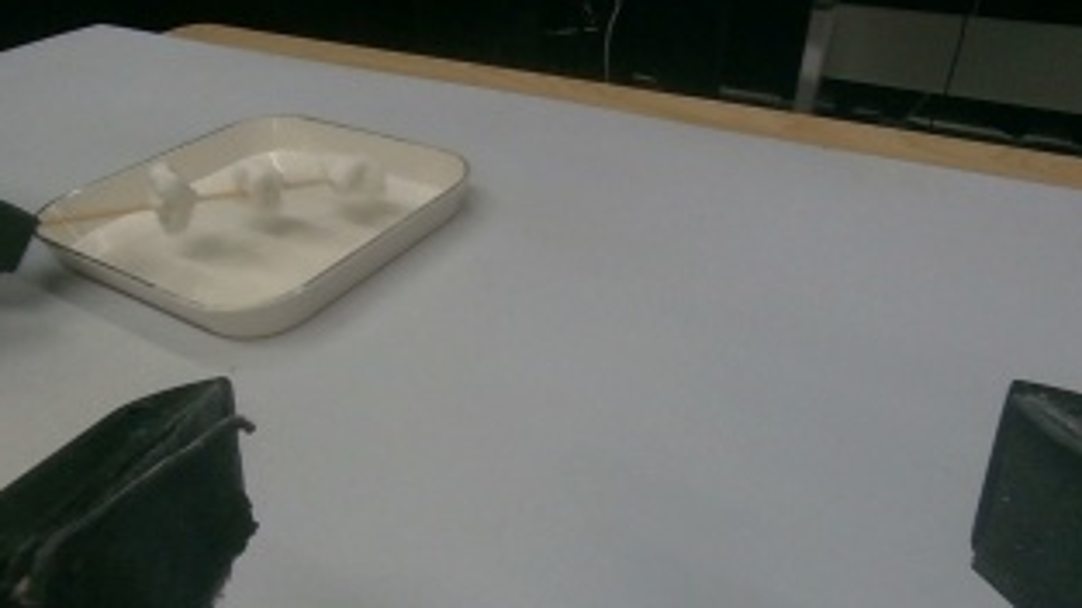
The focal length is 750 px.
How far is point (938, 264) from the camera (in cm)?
30.5
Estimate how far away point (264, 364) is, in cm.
26.6
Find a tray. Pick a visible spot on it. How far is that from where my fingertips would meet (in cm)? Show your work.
Where the fingertips would meet: pixel (590, 409), depth ≈ 11.2 cm
Tray: pixel (323, 298), depth ≈ 28.5 cm
Ahead = object depth - fingertip depth = 28.5 - 11.2 = 17.3 cm
Right of the fingertips ≈ -8.8 cm
Down from the fingertips ≈ -3.2 cm
Straight-line distance = √(ahead² + right² + down²) = √(17.3² + (-8.8)² + (-3.2)²) = 19.7 cm
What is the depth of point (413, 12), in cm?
150.8
